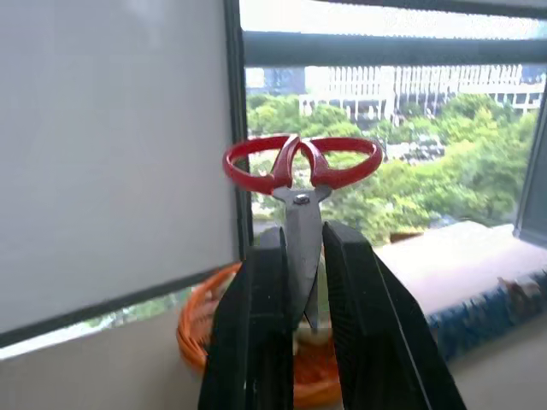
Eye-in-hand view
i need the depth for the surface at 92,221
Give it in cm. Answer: 53
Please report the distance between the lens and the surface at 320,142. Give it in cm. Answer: 15
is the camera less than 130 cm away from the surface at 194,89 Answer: yes
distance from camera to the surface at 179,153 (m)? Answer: 0.57
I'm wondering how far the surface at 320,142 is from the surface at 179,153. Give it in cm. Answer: 46
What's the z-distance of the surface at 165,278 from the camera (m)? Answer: 0.61
